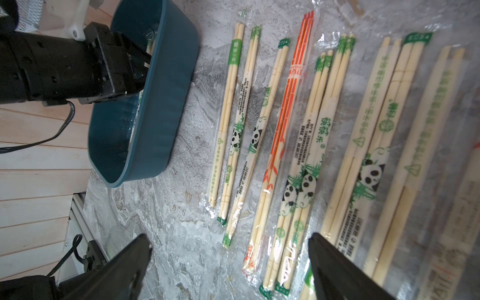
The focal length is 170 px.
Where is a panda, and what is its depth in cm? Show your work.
Pixel: (370, 173)
Edge pixels: (366, 186), (373, 164)
Span in the image = sqrt((373 - 366)**2 + (186 - 164)**2) = 23 px
True span ~ 1.5 cm
Depth = focal length * true span / span in the image = 170 * 1.5 / 23 = 11.1 cm
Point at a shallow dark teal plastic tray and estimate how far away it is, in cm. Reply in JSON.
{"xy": [112, 119], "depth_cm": 30.0}
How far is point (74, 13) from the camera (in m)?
0.166
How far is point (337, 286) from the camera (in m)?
0.079
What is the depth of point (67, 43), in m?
0.161
